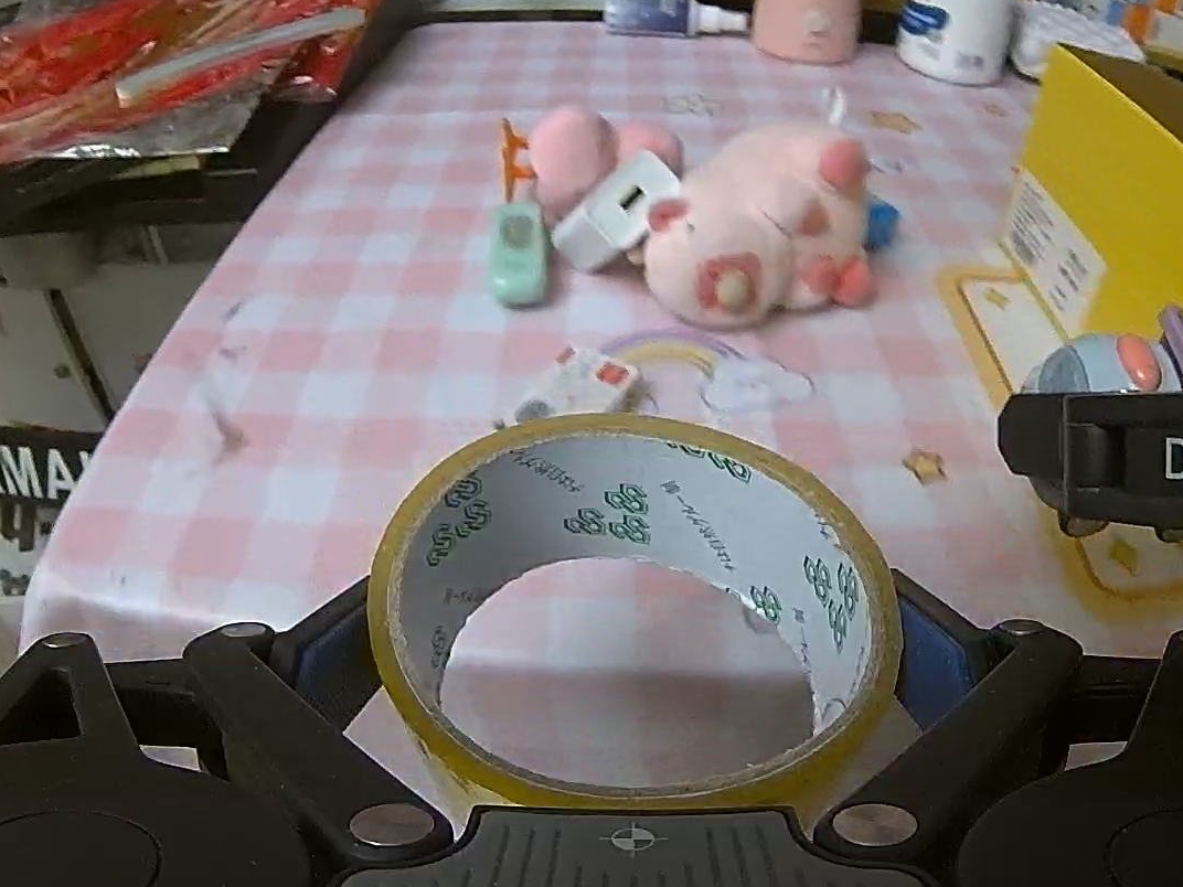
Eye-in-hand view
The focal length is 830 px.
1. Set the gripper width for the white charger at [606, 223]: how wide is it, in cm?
About 3.0 centimetres
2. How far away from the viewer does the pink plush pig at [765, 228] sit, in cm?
About 32.6 centimetres
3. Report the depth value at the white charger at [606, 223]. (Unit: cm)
About 33.9 centimetres
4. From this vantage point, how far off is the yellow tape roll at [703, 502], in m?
About 0.151 metres
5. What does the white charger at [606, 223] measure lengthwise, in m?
About 0.063 metres
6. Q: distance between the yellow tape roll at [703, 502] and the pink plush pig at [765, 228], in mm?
About 198 millimetres
